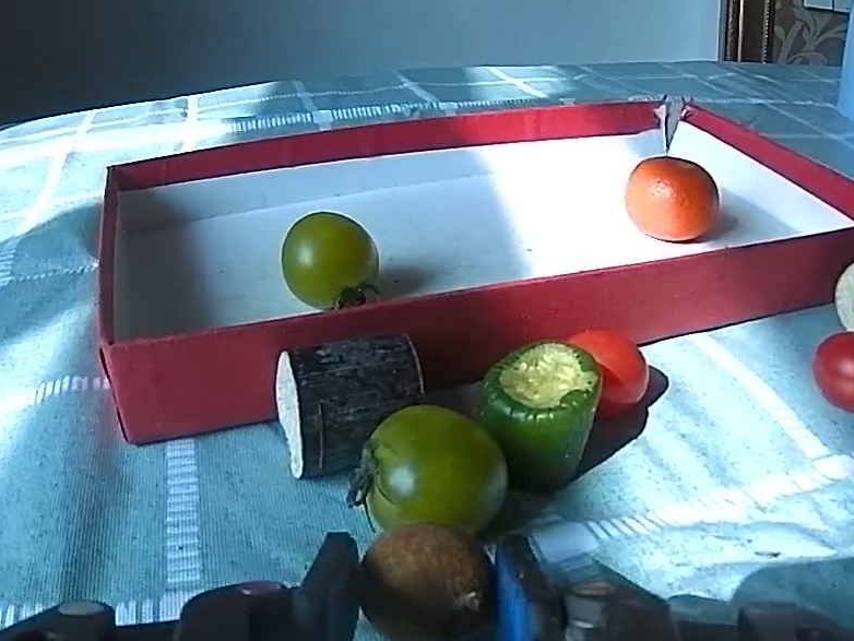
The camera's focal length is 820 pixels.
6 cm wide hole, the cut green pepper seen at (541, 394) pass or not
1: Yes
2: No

1

